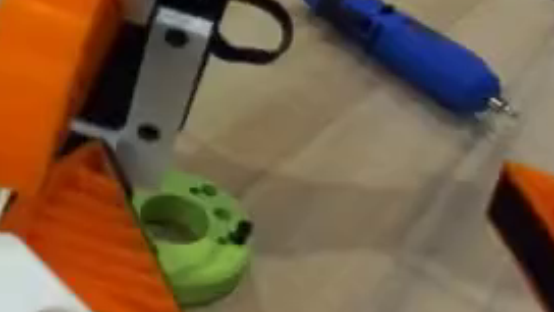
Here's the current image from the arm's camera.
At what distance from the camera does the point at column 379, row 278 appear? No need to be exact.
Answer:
approximately 43 centimetres
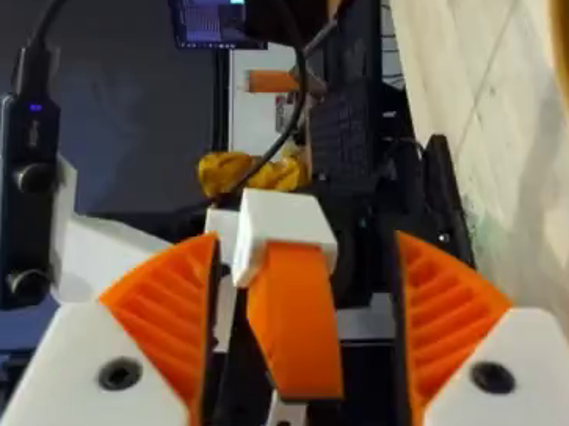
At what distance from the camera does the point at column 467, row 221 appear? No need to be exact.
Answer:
approximately 49 centimetres
